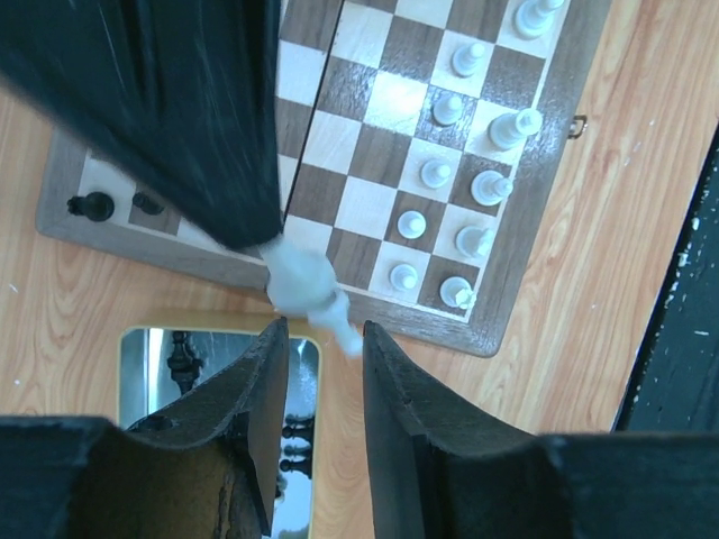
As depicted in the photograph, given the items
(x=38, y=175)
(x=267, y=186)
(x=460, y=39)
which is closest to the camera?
(x=267, y=186)

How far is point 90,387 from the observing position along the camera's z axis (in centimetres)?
31.4

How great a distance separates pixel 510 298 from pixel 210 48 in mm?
246

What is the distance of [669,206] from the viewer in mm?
317

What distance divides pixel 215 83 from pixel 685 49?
0.33 m

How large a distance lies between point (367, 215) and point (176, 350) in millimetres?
148

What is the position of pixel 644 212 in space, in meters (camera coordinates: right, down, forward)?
(0.180, -0.036, 0.317)

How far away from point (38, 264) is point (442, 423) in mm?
319

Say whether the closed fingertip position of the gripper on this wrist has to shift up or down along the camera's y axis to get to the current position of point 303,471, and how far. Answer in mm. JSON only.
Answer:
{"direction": "down", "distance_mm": 113}

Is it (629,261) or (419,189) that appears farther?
(629,261)

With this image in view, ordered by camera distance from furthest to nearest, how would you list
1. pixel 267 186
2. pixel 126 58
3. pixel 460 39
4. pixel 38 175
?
pixel 38 175, pixel 460 39, pixel 267 186, pixel 126 58

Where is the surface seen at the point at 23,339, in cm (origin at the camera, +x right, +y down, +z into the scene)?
(-22.4, 4.7, 30.8)

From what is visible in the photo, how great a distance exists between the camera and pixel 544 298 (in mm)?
320

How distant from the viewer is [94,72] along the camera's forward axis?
0.241 ft

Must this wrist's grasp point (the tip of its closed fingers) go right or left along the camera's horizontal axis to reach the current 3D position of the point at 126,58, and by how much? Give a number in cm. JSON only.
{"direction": "left", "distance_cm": 2.7}

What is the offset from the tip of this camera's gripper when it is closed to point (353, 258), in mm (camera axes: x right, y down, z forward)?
(7, -25, 138)

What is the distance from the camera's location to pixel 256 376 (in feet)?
0.32

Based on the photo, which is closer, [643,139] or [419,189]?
[419,189]

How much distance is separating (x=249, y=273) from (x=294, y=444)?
0.12m

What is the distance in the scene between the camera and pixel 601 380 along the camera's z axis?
0.33 meters

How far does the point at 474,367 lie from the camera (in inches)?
12.76

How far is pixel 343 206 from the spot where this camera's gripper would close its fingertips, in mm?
145

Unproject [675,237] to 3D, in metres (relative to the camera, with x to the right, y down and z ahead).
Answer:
(0.201, -0.020, 0.319)

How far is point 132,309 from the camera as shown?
0.31 meters

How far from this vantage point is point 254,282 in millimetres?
285

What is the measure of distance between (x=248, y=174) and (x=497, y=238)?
0.22 m
